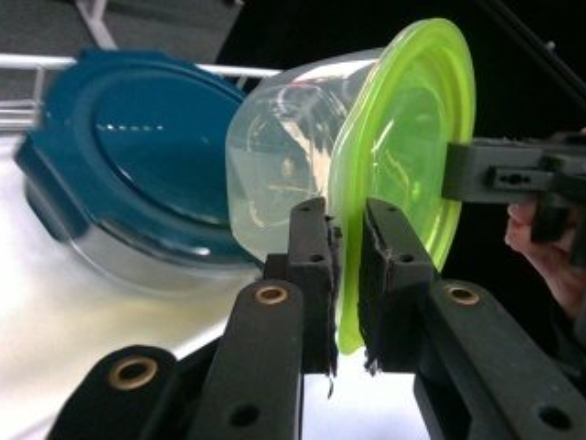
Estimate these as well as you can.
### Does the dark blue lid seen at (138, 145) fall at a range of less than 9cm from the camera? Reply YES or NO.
NO

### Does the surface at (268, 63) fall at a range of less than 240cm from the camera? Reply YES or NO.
YES

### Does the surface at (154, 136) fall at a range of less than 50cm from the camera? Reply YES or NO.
YES

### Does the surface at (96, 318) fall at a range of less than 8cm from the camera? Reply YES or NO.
NO

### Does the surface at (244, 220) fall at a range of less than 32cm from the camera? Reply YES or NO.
YES

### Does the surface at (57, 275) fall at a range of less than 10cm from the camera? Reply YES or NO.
NO

